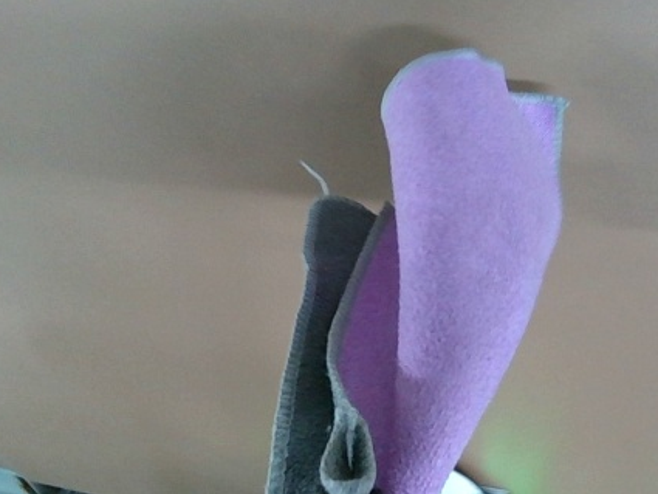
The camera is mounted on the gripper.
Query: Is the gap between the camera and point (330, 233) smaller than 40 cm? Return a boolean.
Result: true
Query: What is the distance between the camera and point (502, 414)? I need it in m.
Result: 0.537 m
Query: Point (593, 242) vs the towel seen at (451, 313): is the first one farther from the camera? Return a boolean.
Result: true
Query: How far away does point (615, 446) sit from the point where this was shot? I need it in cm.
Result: 51.5 cm
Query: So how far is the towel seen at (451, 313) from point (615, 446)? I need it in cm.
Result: 44.4 cm
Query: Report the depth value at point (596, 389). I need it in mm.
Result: 483 mm
